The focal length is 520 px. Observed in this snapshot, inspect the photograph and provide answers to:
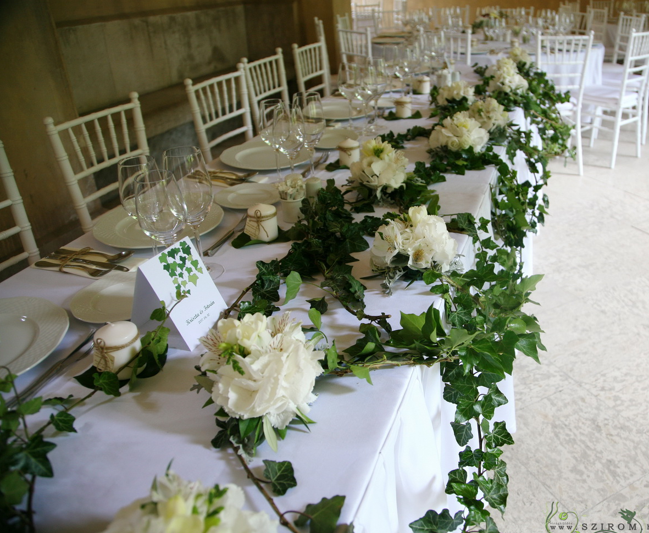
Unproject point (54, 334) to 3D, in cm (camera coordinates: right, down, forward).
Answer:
(-47, 12, 90)

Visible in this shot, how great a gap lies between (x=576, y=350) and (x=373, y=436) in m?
1.76

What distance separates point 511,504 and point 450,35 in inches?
135

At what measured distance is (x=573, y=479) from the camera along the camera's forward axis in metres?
1.60

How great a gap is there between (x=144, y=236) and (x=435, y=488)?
86 centimetres

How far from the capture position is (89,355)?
88 cm

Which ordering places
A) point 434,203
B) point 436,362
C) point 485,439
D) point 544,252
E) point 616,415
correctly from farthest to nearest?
point 544,252
point 616,415
point 434,203
point 485,439
point 436,362

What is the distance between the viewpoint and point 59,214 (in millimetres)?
3312

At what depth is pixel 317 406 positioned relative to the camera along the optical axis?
746 mm

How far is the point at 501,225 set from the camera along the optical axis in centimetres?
157

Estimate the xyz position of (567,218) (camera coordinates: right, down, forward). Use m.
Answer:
(1.56, -0.30, 3.29)

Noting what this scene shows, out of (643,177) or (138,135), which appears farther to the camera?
(643,177)

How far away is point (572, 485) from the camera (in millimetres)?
1583

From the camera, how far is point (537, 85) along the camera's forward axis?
271 centimetres

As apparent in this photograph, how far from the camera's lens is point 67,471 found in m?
0.67

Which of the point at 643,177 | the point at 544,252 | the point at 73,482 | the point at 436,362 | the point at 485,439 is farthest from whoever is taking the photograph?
the point at 643,177

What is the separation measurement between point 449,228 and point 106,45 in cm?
406

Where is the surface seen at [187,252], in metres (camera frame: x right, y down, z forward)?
(-0.23, -0.02, 0.88)

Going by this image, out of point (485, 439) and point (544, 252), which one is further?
point (544, 252)

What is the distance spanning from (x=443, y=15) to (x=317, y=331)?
7268 mm

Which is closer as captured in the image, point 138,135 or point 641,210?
point 138,135

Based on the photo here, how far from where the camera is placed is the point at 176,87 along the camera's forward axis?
5.09 m

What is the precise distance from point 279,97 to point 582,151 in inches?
109
